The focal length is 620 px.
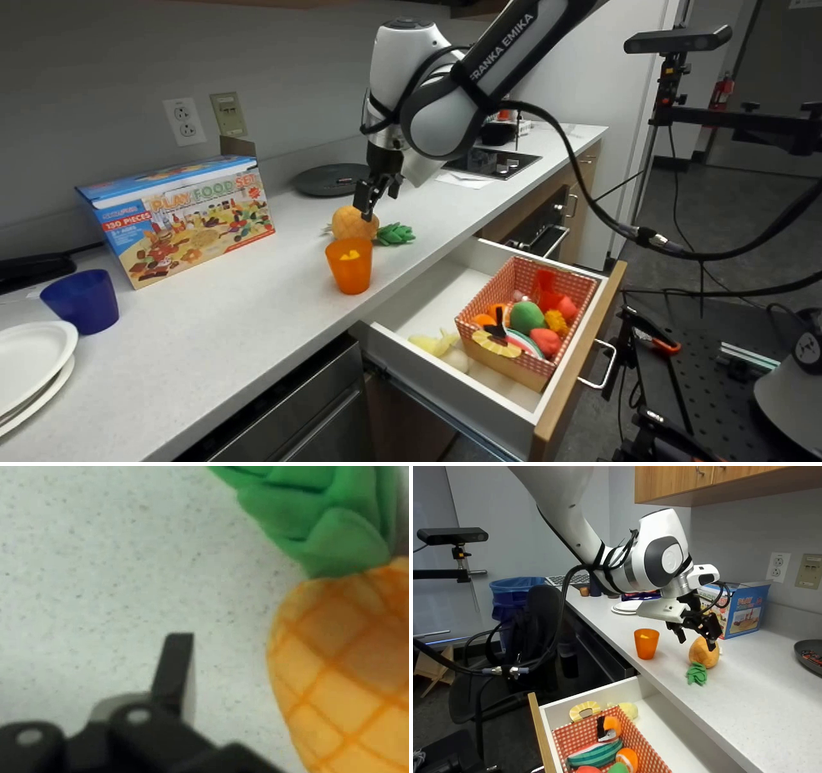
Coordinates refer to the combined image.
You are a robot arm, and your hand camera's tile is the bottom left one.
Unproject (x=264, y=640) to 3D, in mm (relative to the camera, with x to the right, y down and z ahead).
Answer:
(27, 9, 285)

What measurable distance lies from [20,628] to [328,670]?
184mm

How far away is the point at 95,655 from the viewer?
319 mm

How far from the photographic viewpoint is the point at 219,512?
0.240m

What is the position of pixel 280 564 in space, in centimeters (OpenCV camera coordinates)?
(3.1, -2.3, 25.1)

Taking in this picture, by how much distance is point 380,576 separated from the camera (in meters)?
0.202

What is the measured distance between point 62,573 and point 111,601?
1.00 inches

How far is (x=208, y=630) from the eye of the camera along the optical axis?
0.944 ft

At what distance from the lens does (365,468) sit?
0.651ft

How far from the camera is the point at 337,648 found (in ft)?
0.620

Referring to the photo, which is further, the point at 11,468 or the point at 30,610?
the point at 30,610

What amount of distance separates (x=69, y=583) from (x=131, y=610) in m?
0.031

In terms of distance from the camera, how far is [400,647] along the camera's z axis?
0.183 m

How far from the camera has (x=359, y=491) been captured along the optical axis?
201 millimetres

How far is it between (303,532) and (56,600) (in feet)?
0.446

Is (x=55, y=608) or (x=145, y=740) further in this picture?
(x=55, y=608)

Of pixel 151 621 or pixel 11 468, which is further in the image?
pixel 151 621
